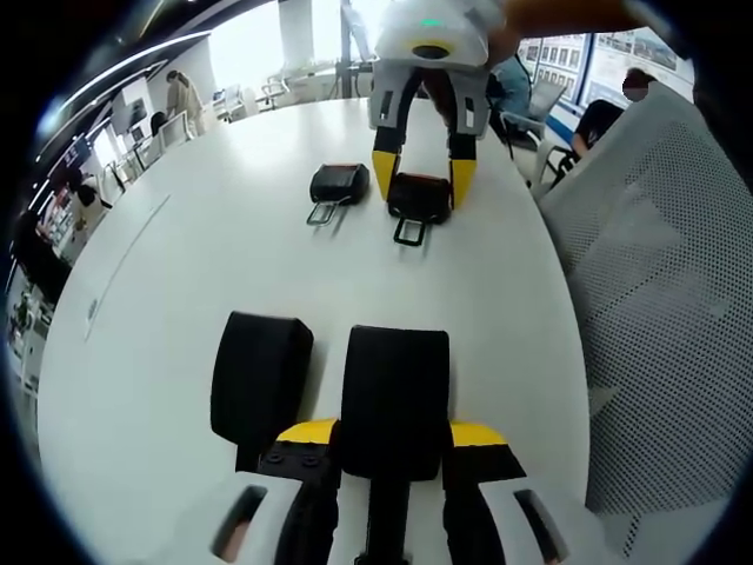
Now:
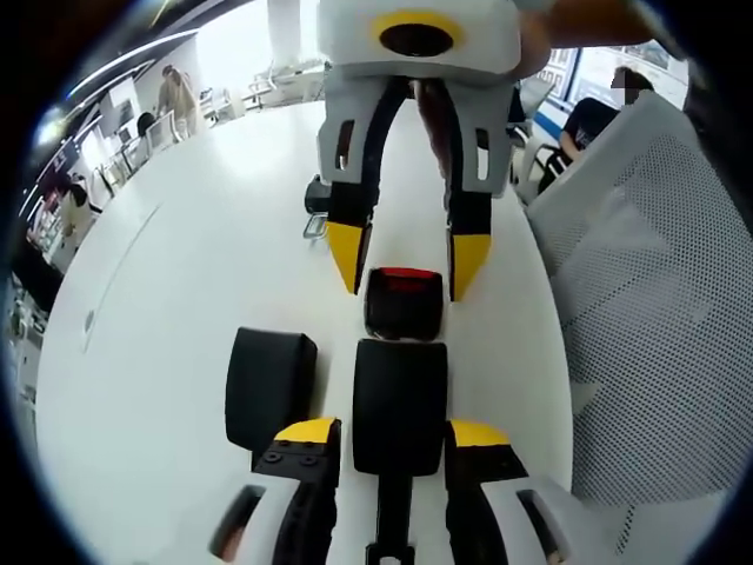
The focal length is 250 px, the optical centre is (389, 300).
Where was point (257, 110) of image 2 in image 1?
[270, 111]
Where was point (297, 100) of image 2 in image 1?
[310, 101]
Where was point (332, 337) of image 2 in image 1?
[330, 326]
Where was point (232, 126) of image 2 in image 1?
[245, 122]
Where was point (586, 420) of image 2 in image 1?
[602, 426]
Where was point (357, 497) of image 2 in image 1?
[346, 503]
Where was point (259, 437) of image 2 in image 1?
[246, 430]
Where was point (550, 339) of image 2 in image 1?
[564, 337]
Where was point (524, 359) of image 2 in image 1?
[537, 358]
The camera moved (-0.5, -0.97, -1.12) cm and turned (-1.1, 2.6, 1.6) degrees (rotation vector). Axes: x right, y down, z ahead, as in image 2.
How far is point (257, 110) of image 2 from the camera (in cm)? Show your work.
Match in image 1: (270, 111)
Lens distortion: too large to triangulate
Depth by eye ≈ 240.4 cm
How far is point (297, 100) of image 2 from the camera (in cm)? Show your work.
Match in image 1: (310, 101)
Lens distortion: too large to triangulate
Depth by eye ≈ 235.7 cm
